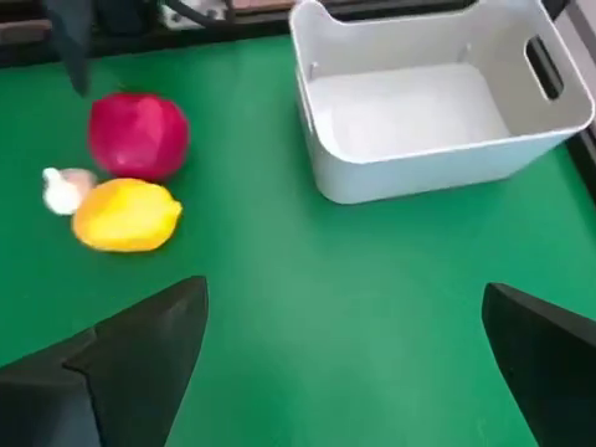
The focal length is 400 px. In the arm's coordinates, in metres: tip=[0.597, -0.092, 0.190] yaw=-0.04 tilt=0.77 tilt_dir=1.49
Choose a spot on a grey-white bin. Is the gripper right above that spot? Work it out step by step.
Grey-white bin: pixel (435, 101)
Spot straight below the gripper: (316, 359)
Offset right in the image ≈ 0.109 m
Offset up in the image ≈ 0.223 m
Image right, in the arm's axes = (cos(yaw), sin(yaw)) = (cos(-0.04), sin(-0.04)) = (0.999, -0.040)
Image up, in the arm's axes = (-sin(yaw), cos(yaw)) = (0.040, 0.999)
Move = offset right × image right + offset up × image up = 0.109 × (0.999, -0.040) + 0.223 × (0.040, 0.999) = (0.118, 0.218) m
Target = tip + move = (0.597, -0.092) + (0.118, 0.218) = (0.715, 0.126) m
Length of the move = √(0.118² + 0.218²) = 0.248 m
Lined up (within 0.02 m)? 0.248 ≥ 0.02, so no
